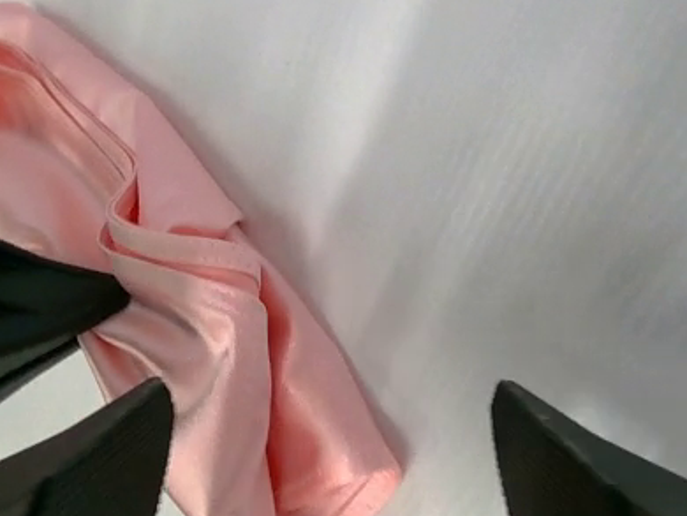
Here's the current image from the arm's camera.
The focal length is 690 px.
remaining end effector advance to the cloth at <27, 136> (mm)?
138 mm ahead.
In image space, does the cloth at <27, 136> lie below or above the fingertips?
The cloth at <27, 136> appears above the fingertips in the picture.
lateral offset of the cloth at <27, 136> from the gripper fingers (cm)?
Approximately 11.8 cm left.
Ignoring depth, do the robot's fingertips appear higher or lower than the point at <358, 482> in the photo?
The robot's fingertips are higher in the photo.
